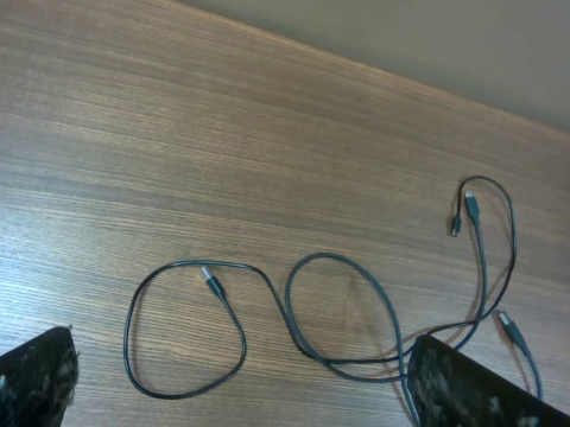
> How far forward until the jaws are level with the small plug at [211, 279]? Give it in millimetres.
219 mm
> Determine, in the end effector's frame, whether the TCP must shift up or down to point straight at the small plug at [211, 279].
down
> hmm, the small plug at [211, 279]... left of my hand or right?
left
